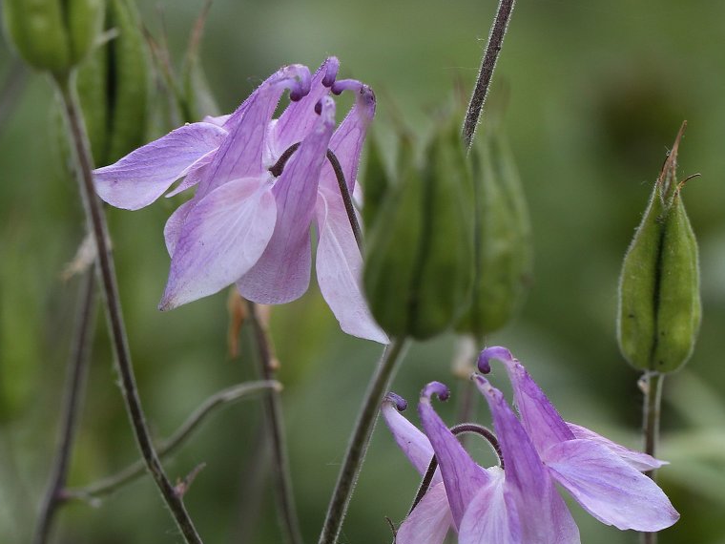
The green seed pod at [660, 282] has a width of 1.0cm.
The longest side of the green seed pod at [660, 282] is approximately 3.2cm.
